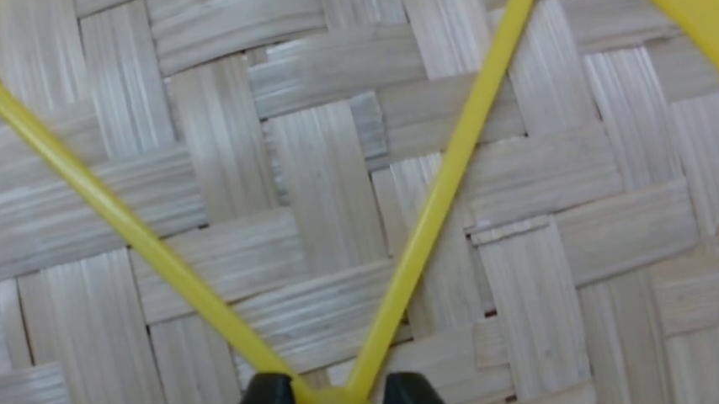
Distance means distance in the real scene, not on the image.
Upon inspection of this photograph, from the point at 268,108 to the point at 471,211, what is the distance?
0.04m

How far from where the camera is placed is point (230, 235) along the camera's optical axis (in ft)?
0.39

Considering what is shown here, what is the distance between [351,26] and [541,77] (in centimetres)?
3.2

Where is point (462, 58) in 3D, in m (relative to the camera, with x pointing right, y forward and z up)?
(0.017, 0.125, 0.023)

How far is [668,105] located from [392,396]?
0.07m

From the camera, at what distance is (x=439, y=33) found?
0.13 metres

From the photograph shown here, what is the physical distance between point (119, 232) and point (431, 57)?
5.7 centimetres

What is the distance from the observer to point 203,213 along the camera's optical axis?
11.8 cm

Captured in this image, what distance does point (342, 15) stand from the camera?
4.84 inches

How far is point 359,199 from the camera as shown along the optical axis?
12.0cm

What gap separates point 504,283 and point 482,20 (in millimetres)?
43

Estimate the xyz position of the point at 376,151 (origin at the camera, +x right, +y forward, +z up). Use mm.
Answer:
(3, 121, 8)

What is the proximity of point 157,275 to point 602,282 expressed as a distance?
0.07m

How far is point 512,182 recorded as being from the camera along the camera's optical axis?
0.12 metres

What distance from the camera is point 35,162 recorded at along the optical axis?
4.64 inches

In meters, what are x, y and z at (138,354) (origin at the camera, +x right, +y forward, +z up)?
(-0.034, 0.116, -0.024)

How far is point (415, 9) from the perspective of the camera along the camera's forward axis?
0.412 feet

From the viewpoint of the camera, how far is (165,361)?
116mm
